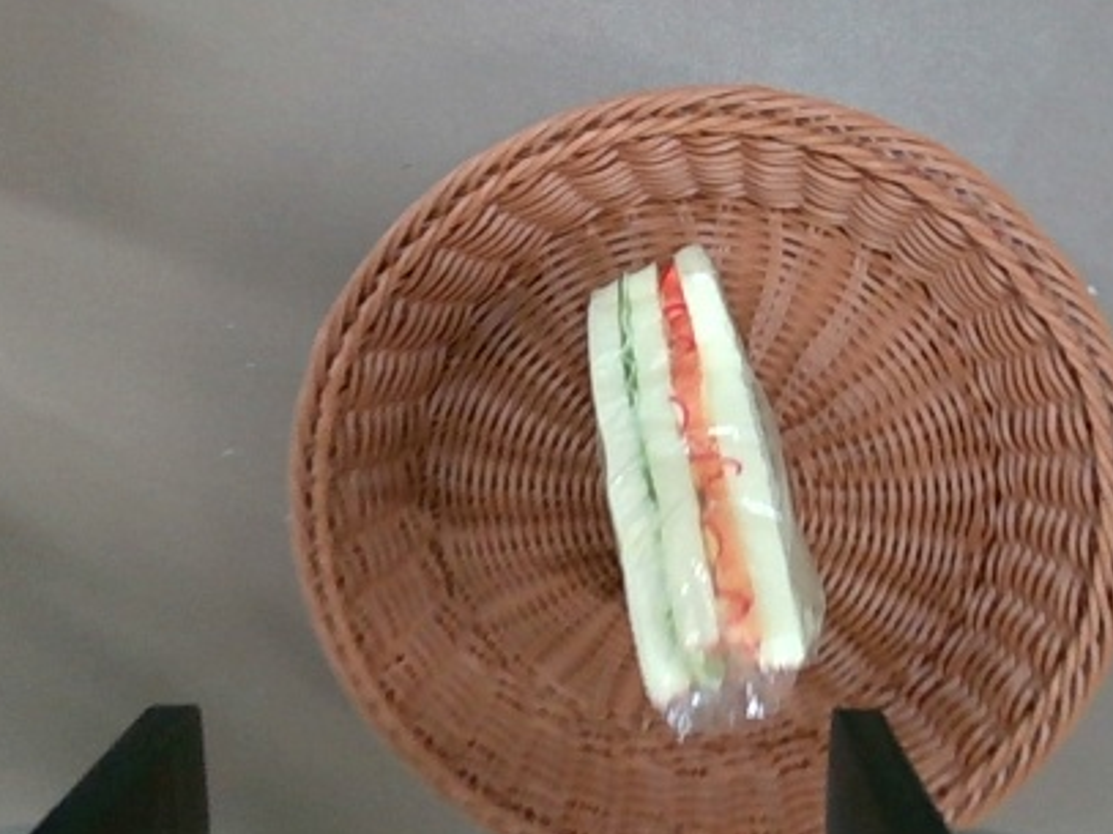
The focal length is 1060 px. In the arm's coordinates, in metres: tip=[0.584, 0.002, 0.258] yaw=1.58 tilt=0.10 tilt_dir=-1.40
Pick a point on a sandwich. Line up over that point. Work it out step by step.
Sandwich: at (698, 501)
Going straight down, the gripper lands at: (617, 448)
Offset right in the image: about 0.026 m
Offset up in the image: about -0.012 m
Image right, in the arm's axes = (cos(yaw), sin(yaw)) = (cos(1.58), sin(1.58)) = (-0.009, 1.000)
Image up, in the arm's axes = (-sin(yaw), cos(yaw)) = (-1.000, -0.009)
Move = offset right * image right + offset up * image up = 0.026 * (-0.009, 1.000) + (-0.012) * (-1.000, -0.009) = (0.012, 0.026) m
Target = tip + move = (0.584, 0.002) + (0.012, 0.026) = (0.596, 0.028) m
Distance to move = sqrt(0.012^2 + 0.026^2) = 0.029 m
Lined up before the move (within 0.02 m)? 0.029 >= 0.02, so no
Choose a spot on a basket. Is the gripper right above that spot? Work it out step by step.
Basket: at (961, 362)
Going straight down, the gripper lands at: (617, 448)
Offset right in the image: about 0.121 m
Offset up in the image: about 0.016 m
Image right, in the arm's axes = (cos(yaw), sin(yaw)) = (cos(1.58), sin(1.58)) = (-0.009, 1.000)
Image up, in the arm's axes = (-sin(yaw), cos(yaw)) = (-1.000, -0.009)
Move = offset right * image right + offset up * image up = 0.121 * (-0.009, 1.000) + 0.016 * (-1.000, -0.009) = (-0.017, 0.121) m
Target = tip + move = (0.584, 0.002) + (-0.017, 0.121) = (0.567, 0.123) m
Distance to move = sqrt((-0.017)^2 + 0.121^2) = 0.122 m
Lined up (within 0.02 m)? 0.122 >= 0.02, so no
